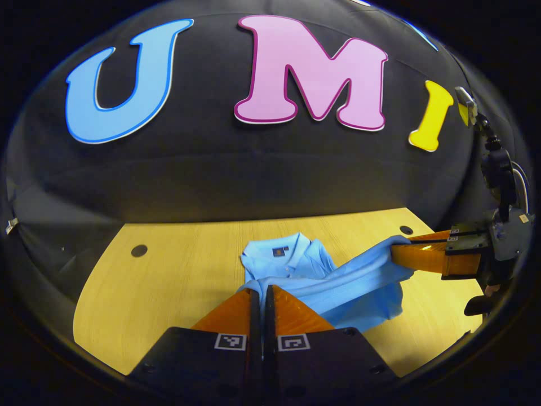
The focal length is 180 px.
| proximity winner the light blue polo shirt near (350, 285) vs pixel (125, 286) | the light blue polo shirt near (350, 285) |
| estimated 3D distance, the wooden table near (169, 282) to the light blue polo shirt near (350, 285) | 0.357 m |
| closer: the collar near (279, 256) or the wooden table near (169, 282) | the wooden table |
| distance camera to pixel (115, 189) | 0.343 m |
| deeper of pixel (191, 304) and pixel (241, 164) | pixel (241, 164) |
| sensor-to-pixel (280, 180) distance | 0.420 m |
| pixel (180, 174) depth (from camera) | 0.360 m |
